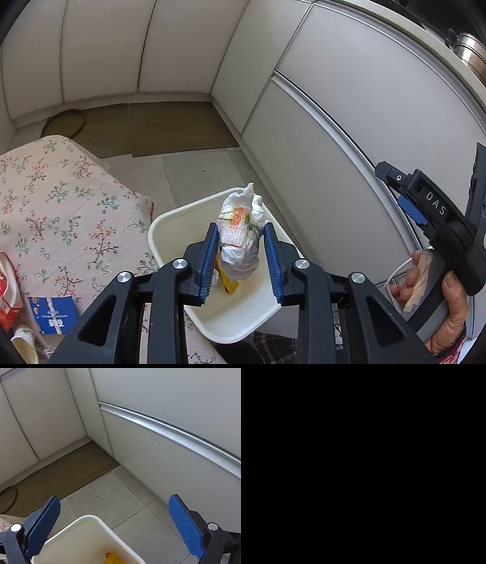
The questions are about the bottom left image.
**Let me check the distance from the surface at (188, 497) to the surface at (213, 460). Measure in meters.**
Just about 0.170 meters.

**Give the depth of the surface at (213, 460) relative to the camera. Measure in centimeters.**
It's roughly 24.3 centimeters from the lens.

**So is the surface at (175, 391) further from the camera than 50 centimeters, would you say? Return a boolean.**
False

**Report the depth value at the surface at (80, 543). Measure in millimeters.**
It's about 358 millimeters away.

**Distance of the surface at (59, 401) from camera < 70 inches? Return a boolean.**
True

